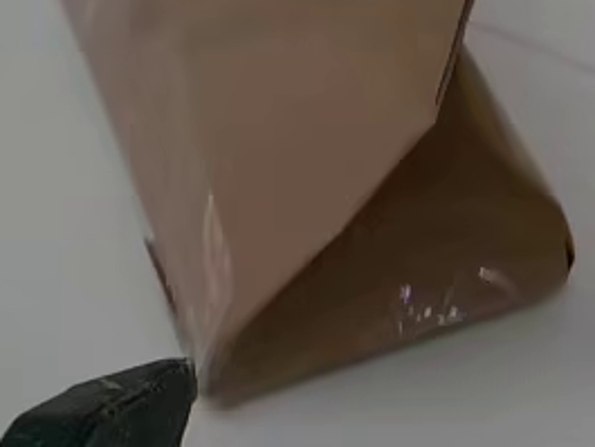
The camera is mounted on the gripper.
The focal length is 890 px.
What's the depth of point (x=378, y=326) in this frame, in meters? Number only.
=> 0.224
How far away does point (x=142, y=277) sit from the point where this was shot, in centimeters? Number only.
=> 24.1
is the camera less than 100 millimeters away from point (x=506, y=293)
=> no
